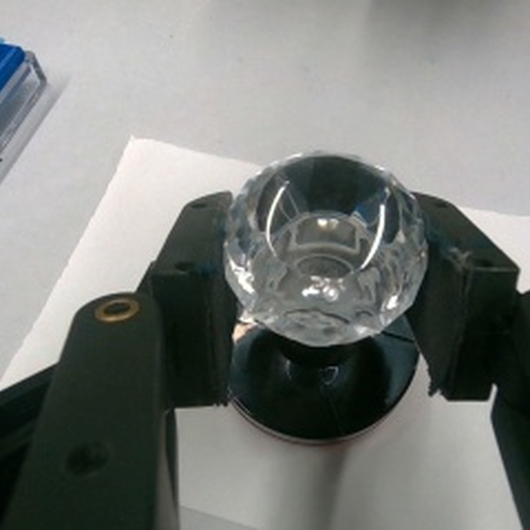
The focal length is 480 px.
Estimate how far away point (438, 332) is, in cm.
8.5
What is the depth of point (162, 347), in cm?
6.8
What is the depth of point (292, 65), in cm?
19.1
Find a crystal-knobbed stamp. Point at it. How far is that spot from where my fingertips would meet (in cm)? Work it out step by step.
Where the fingertips would meet: pixel (313, 245), depth ~ 10.8 cm
Crystal-knobbed stamp: pixel (325, 259), depth ~ 8.0 cm
Ahead = object depth - fingertip depth = 8.0 - 10.8 = -2.8 cm
Right of the fingertips ~ 0.1 cm
Down from the fingertips ~ 0.4 cm
Total distance = sqrt(ahead**2 + right**2 + down**2) = sqrt((-2.8)**2 + 0.1**2 + 0.4**2) = 2.8 cm
